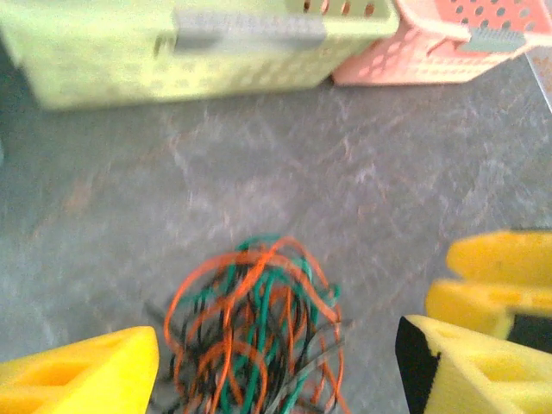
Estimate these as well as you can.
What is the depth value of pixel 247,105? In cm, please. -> Depth: 24.4cm.
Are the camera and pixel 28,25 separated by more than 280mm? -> No
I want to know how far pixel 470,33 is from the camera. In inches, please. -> About 9.2in from the camera.
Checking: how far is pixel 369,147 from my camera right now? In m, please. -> 0.285m, roughly.
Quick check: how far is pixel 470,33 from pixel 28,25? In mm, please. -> It's about 257mm.
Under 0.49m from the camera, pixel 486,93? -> Yes
